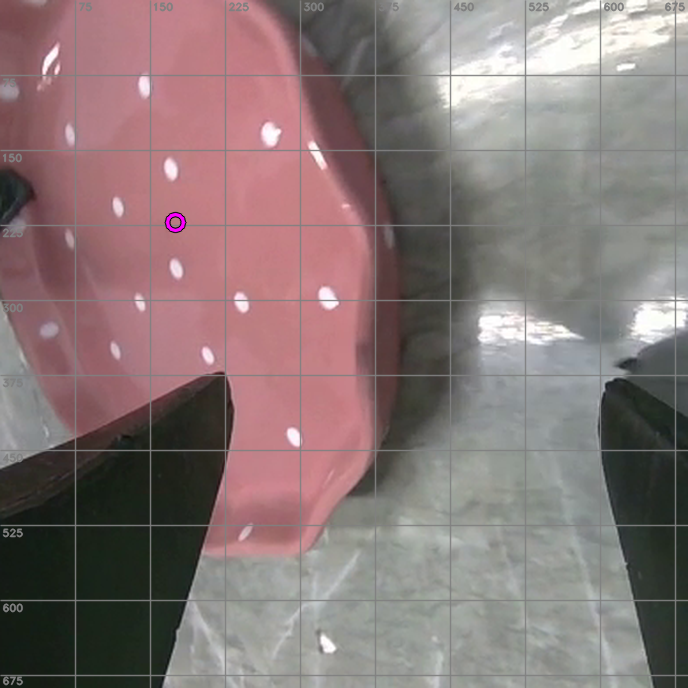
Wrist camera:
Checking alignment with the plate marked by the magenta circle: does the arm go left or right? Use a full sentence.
To line up with the plate marked by the magenta circle, the gripper must shift left.
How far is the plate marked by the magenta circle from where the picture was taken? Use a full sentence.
As far as I can tell, the plate marked by the magenta circle is 213 mm from the camera.
